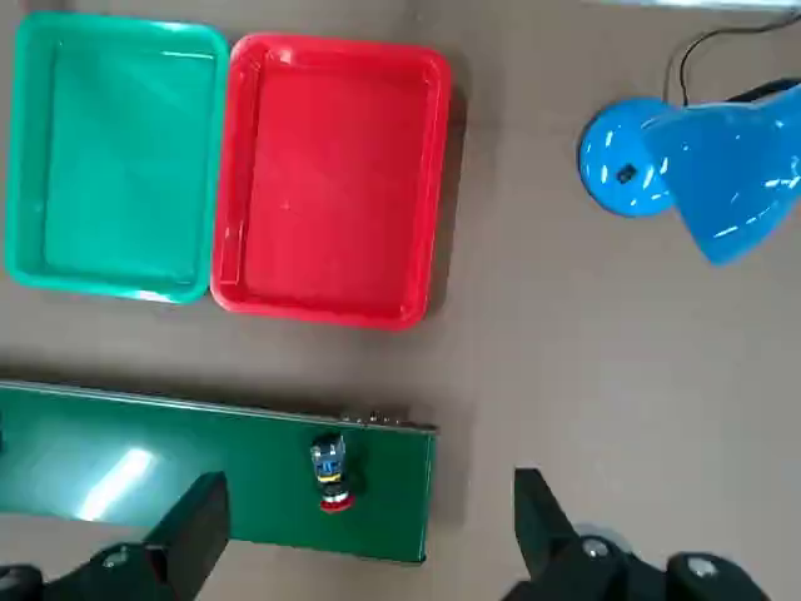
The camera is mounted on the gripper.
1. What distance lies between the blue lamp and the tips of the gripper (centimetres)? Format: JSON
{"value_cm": 27.6}
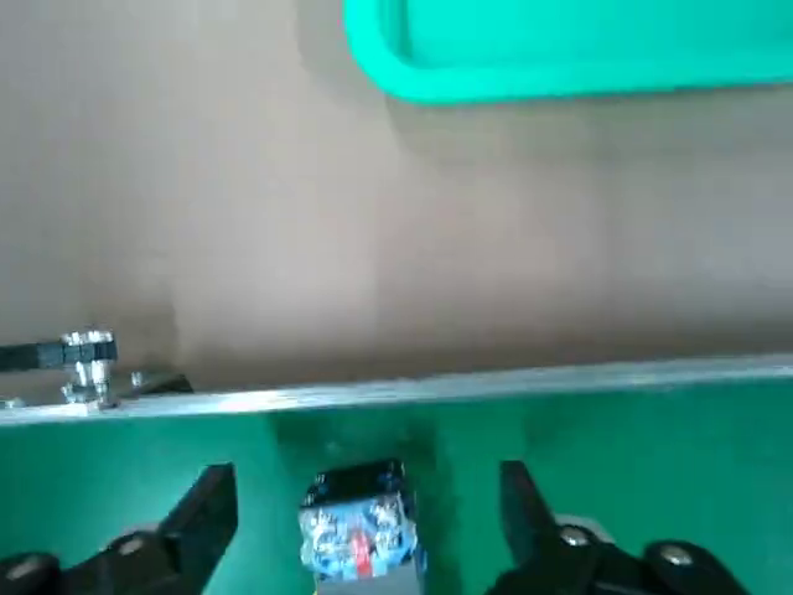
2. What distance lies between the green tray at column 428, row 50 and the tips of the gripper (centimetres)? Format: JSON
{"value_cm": 19.6}
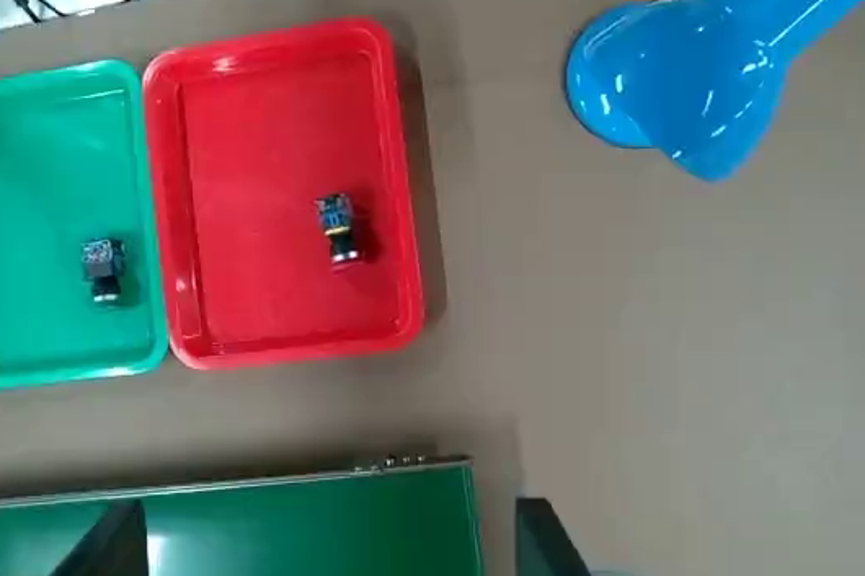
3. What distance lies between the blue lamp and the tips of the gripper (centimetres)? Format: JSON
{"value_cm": 28.6}
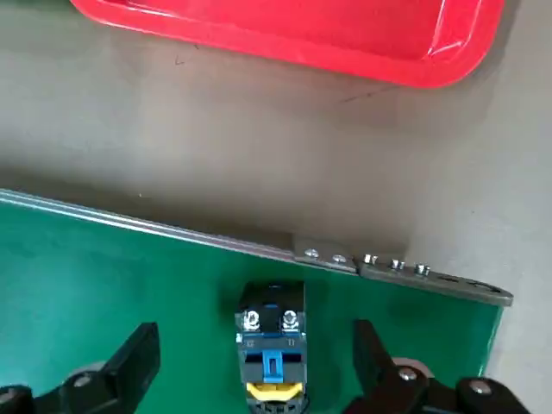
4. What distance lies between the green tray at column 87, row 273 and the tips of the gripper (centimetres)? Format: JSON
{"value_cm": 10.0}
